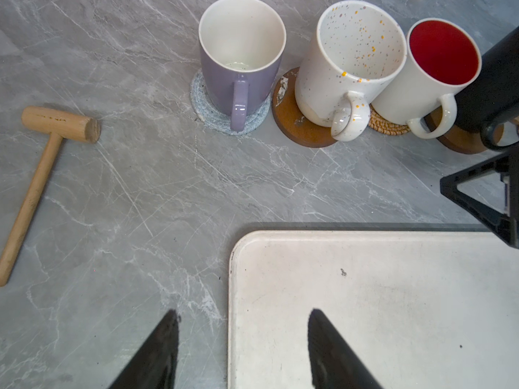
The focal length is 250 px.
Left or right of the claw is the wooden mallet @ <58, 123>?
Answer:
left
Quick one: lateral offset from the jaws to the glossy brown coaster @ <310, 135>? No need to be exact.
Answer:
8 centimetres right
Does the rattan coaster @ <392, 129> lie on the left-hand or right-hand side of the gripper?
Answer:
right
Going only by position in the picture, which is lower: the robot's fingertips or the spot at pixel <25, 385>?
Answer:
the spot at pixel <25, 385>
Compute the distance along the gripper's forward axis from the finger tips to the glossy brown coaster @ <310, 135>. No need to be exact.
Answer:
24 centimetres
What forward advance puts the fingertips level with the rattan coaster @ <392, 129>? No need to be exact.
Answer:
26 centimetres
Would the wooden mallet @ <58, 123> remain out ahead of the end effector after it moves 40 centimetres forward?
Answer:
no
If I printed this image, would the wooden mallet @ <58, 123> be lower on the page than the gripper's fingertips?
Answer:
no
